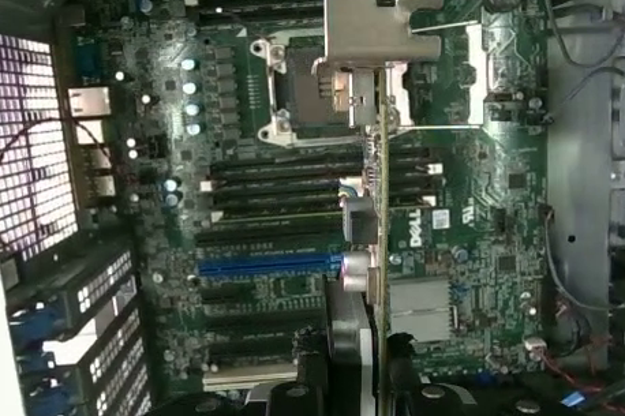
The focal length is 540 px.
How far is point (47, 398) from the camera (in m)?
0.26
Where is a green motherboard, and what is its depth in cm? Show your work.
Location: (235, 214)
Opposite edges: (104, 171), (545, 160)
Size in pixels = √((545 - 104)² + (171 - 160)²) = 441 px
True size ≈ 29.4 cm
Depth = focal length × true size / size in pixels = 540 × 29.4 / 441 = 36.0 cm
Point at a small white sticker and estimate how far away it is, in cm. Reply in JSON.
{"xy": [441, 214], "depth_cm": 37.1}
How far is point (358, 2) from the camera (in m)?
0.13
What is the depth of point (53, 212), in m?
0.30
